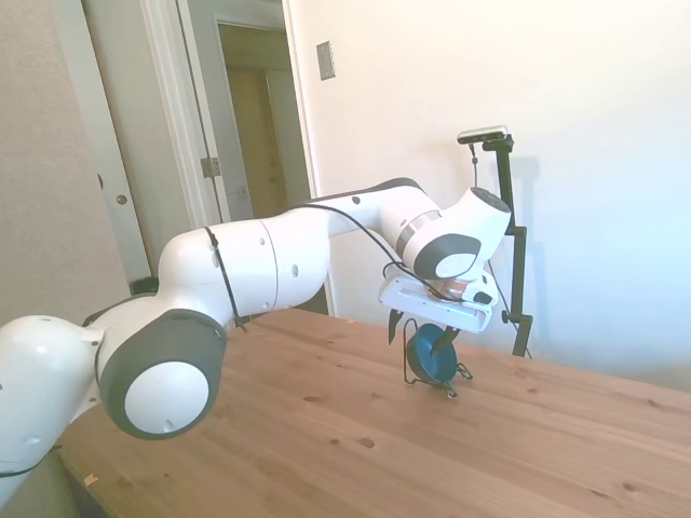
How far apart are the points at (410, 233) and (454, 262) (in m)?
0.073
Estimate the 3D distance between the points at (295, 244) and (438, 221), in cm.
22.5
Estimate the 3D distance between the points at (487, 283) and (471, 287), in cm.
4.8
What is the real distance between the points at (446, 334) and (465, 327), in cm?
4.2
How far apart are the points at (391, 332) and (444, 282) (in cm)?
17.7
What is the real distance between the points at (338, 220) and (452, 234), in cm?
15.9
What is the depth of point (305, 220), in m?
0.502
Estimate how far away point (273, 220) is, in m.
0.479
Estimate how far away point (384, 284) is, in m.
0.739
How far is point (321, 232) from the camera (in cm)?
49.8
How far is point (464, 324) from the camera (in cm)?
75.5
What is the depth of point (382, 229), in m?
0.643
